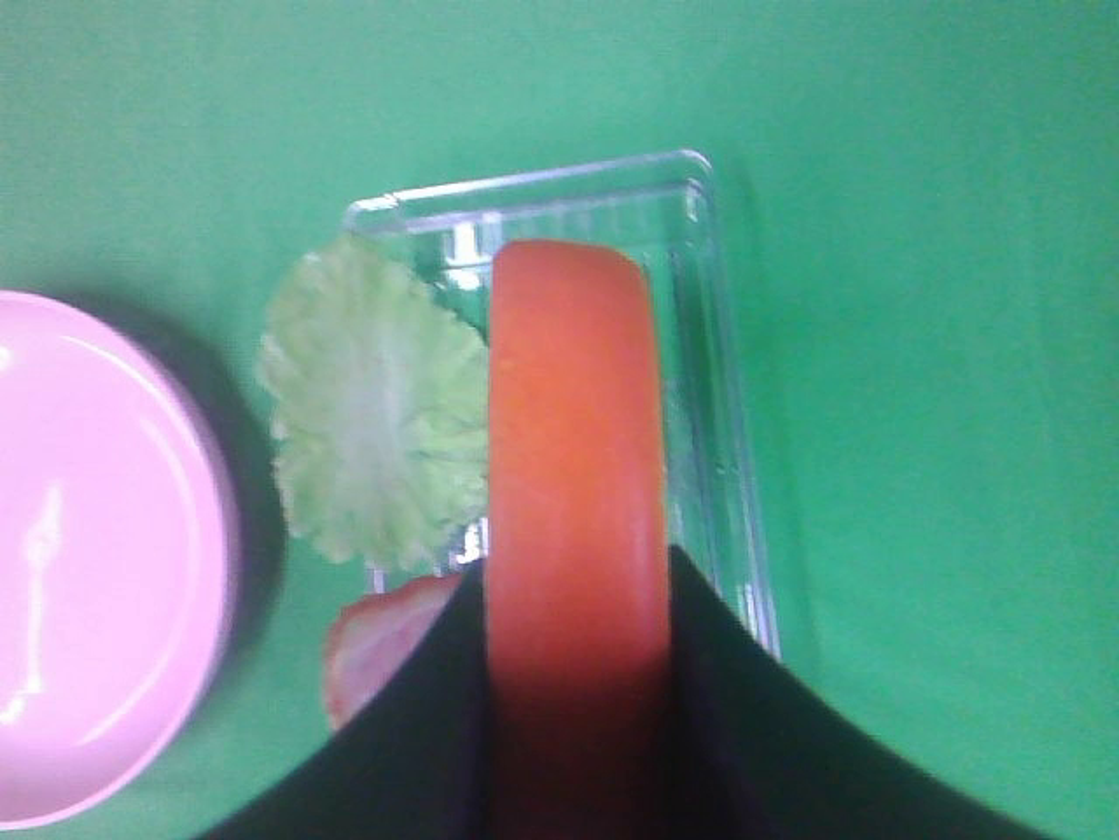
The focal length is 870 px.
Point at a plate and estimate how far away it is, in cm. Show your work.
Location: (118, 538)
Edges: (118, 333), (118, 790)
Apparent span = 790 - 333 = 457 px
True span ≈ 16.9 cm
Distance = focal length · true span / apparent span = 870 · 16.9 / 457 = 32.2 cm
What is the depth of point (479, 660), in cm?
8.9
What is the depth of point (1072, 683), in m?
0.298
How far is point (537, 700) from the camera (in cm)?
8.3
